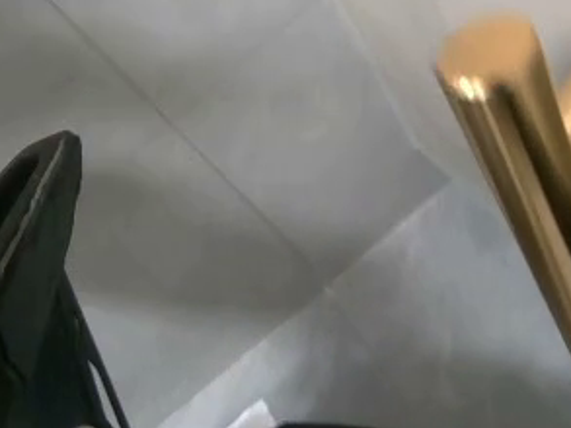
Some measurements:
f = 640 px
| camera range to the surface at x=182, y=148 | 67 cm |
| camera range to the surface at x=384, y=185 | 83 cm |
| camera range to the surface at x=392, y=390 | 83 cm |
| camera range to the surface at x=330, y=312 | 93 cm |
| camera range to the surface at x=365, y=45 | 67 cm |
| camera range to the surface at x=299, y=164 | 75 cm |
